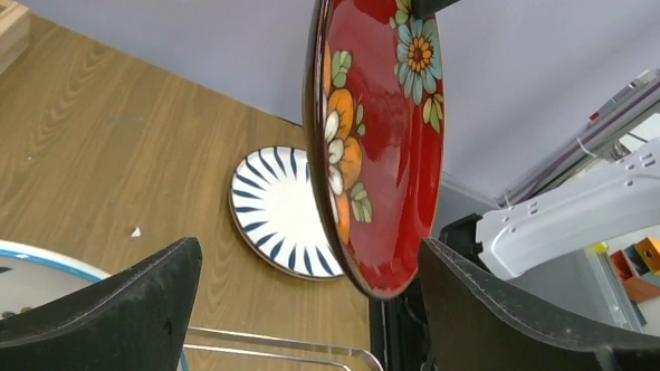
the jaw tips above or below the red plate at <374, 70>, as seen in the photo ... below
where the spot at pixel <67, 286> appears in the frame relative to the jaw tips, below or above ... below
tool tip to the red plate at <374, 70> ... 0.087m
